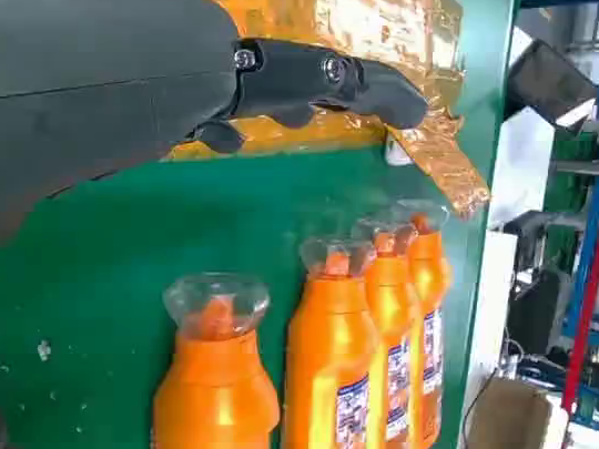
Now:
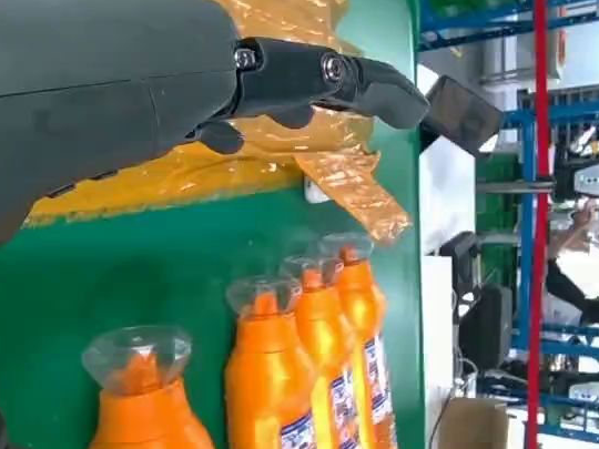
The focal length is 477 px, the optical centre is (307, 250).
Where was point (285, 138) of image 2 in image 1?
hidden
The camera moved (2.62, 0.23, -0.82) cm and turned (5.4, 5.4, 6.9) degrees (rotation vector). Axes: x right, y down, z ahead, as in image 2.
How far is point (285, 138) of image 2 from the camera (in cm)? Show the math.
Same point in image 1: hidden, so can't triangulate
Depth ≈ 47.4 cm
